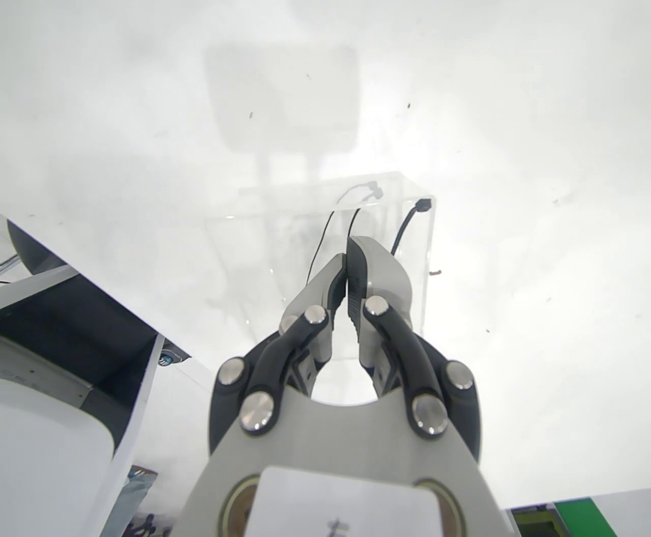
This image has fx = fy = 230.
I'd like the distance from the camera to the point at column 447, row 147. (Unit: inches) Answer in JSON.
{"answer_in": 4.5}

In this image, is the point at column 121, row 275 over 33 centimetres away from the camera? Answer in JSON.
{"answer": false}

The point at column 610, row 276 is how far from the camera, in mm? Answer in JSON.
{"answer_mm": 154}

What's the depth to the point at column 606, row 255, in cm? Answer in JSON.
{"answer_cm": 14.6}

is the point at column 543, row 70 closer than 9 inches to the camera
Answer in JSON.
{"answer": true}

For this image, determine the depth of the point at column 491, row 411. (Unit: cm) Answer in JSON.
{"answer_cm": 23.2}

